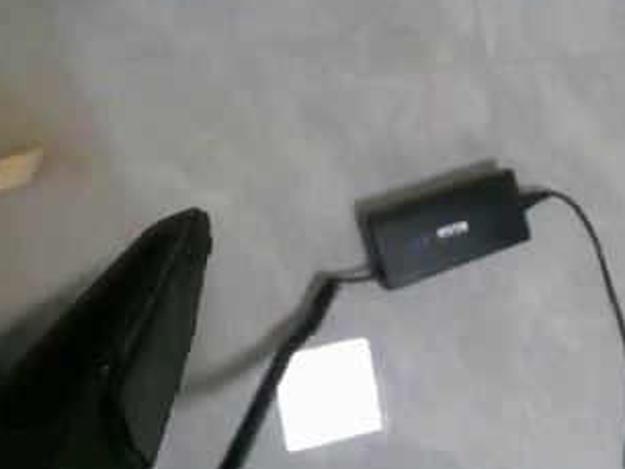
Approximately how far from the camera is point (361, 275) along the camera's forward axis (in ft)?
2.735

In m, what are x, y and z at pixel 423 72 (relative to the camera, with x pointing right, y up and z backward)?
(0.142, 0.206, -0.846)

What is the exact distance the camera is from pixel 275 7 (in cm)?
81.3

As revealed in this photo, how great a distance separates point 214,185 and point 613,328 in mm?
582

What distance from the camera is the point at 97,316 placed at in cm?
11.9

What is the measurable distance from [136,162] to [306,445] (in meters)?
0.393

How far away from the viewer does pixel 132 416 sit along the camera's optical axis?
4.40 inches

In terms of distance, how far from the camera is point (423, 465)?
0.861 metres

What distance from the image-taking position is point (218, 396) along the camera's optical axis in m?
0.819

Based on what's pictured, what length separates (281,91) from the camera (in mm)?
817

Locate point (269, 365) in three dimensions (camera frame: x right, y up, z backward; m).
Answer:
(-0.049, -0.159, -0.822)

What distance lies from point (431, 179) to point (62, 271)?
44.2 centimetres

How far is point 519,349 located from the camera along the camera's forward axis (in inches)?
34.41

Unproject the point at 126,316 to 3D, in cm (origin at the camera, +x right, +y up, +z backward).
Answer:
(-3.1, -1.4, -11.9)

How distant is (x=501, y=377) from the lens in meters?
0.871

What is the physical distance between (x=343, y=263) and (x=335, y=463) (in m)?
0.253

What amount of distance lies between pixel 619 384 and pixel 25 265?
78.3 centimetres

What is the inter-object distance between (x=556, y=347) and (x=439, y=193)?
0.284 m
